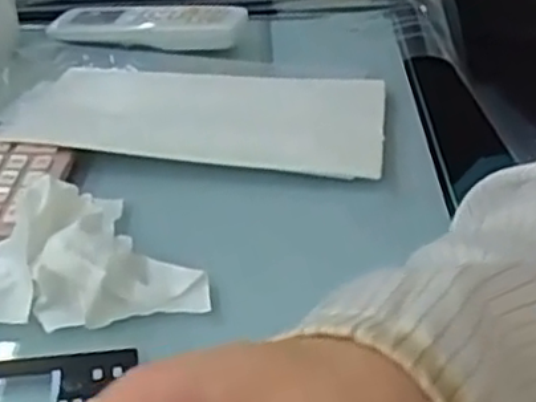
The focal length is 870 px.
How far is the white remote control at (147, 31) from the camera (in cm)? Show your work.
Edges: (46, 28), (243, 28)
Physical size across the line of sight ≈ 16.1 cm
Apparent size = 243 − 46 = 197 px
Depth = focal length × physical size / apparent size = 870 × 16.1 / 197 = 71.1 cm
